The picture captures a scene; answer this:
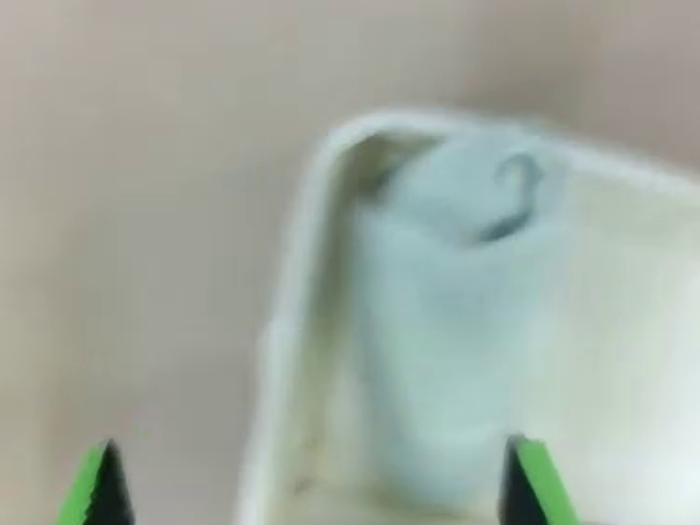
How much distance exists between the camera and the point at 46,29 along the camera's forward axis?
360 millimetres

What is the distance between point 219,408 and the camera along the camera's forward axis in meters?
0.390

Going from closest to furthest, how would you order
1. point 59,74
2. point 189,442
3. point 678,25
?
1. point 678,25
2. point 59,74
3. point 189,442

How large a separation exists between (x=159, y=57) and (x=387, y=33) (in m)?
0.126

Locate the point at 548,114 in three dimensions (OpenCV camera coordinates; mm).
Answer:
(104, -77, 345)

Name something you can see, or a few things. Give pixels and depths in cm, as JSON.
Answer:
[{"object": "cone", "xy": [450, 314], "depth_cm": 36.0}]

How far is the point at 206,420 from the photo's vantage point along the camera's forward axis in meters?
0.392

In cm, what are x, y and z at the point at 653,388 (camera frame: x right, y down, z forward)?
(17.2, 7.0, 35.7)

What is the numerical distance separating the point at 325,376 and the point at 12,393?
8.31 inches

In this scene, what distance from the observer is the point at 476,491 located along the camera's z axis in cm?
37.6

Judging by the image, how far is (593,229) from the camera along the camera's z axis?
34.7 cm

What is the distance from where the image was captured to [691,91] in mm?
334

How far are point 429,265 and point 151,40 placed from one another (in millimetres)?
195

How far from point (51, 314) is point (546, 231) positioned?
29.1 cm

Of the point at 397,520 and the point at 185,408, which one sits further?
the point at 185,408

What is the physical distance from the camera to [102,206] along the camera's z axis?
0.376 metres

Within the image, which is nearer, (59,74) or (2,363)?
(59,74)

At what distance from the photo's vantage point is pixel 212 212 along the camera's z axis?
14.57 inches
